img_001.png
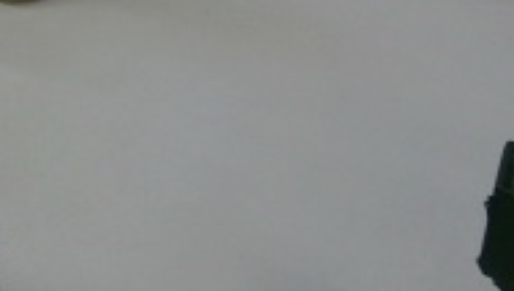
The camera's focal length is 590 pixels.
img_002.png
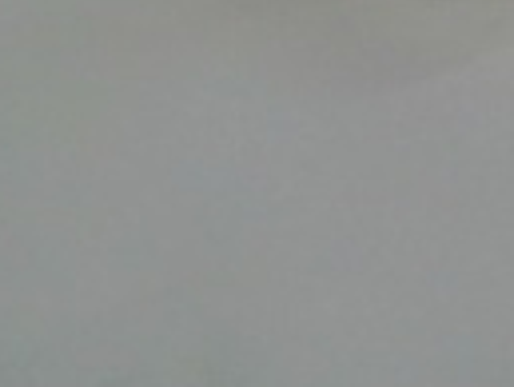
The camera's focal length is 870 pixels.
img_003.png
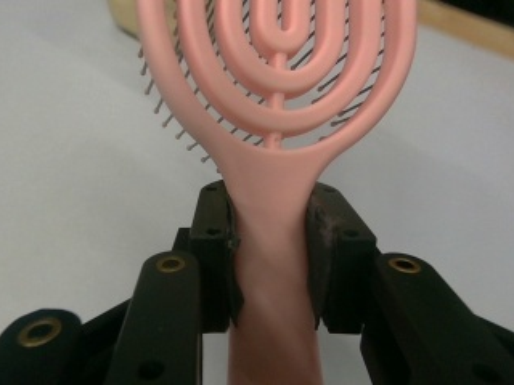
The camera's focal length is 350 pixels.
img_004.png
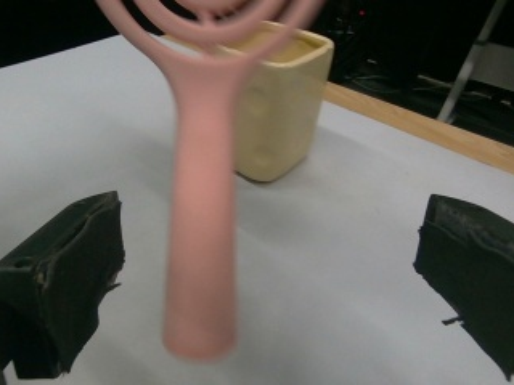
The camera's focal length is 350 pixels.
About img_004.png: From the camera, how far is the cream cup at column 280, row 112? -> 26.0 centimeters
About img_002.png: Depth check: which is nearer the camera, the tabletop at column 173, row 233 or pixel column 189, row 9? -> The tabletop at column 173, row 233
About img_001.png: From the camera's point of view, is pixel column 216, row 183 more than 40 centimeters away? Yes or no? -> No
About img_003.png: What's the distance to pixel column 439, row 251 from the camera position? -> 20.7 centimeters
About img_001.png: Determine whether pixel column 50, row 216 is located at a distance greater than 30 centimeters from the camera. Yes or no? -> No
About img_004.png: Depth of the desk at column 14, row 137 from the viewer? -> 33.5 centimeters
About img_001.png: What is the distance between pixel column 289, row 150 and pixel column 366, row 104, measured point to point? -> 4.8 centimeters
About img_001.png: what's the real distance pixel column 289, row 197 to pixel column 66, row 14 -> 16.5 centimeters
